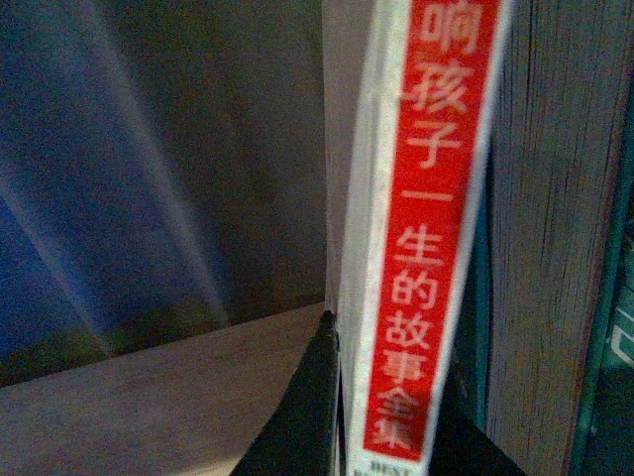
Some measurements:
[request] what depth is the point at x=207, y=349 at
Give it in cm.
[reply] 34.6cm
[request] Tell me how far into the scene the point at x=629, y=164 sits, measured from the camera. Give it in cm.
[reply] 9.5cm
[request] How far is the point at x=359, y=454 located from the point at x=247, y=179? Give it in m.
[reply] 0.340m
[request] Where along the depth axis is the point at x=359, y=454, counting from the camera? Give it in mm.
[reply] 68mm
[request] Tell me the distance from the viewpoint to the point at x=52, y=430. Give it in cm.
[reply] 29.9cm
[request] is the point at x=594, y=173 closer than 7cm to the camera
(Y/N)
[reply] N
